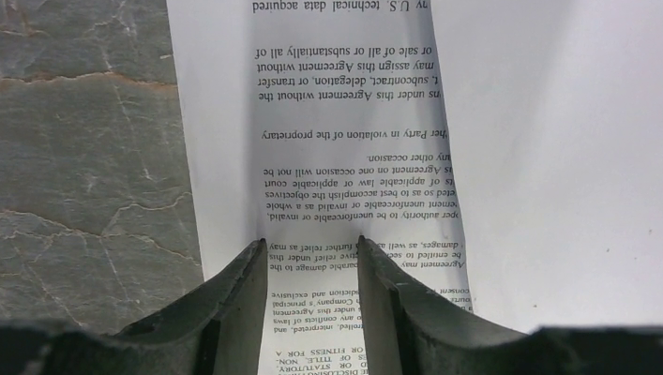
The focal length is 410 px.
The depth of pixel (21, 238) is 14.5 centimeters.
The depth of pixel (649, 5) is 12.2 centimeters.
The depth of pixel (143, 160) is 13.5 centimeters.
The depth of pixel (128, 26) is 11.8 centimeters.
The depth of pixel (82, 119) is 12.8 centimeters.
